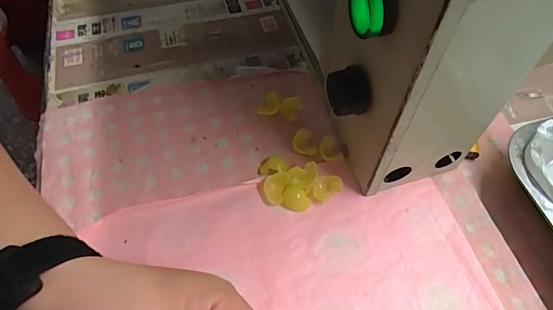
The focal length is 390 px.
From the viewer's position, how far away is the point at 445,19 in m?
0.15

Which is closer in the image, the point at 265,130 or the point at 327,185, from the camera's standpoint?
the point at 327,185

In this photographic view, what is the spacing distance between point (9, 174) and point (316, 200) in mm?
205

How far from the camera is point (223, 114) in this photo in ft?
1.11

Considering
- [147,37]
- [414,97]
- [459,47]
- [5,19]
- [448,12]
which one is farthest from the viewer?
[5,19]

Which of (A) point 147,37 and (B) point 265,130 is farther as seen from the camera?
(A) point 147,37

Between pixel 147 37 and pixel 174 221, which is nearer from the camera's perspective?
pixel 174 221

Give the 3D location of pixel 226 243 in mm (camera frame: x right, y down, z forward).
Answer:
(-35, 63, 278)

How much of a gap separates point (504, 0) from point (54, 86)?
362mm

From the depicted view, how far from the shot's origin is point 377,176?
26.7cm

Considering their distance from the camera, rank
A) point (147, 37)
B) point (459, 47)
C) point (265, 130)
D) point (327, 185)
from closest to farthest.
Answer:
1. point (459, 47)
2. point (327, 185)
3. point (265, 130)
4. point (147, 37)

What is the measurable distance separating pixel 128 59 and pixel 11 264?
0.760ft

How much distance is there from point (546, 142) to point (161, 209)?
27.7 cm

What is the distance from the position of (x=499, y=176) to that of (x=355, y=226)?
12.9cm

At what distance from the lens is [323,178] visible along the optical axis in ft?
0.97

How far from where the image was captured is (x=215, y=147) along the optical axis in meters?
0.32

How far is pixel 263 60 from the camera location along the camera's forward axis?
38.0cm

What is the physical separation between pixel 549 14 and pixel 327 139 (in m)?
0.18

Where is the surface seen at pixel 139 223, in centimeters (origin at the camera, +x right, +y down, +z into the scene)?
(-9.6, 4.8, 28.5)

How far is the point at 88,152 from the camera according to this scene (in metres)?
0.32

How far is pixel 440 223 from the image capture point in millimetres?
280

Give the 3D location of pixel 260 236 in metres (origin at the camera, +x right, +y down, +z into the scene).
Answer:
(-0.011, 0.059, 0.281)

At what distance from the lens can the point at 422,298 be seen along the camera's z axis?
25.5 cm
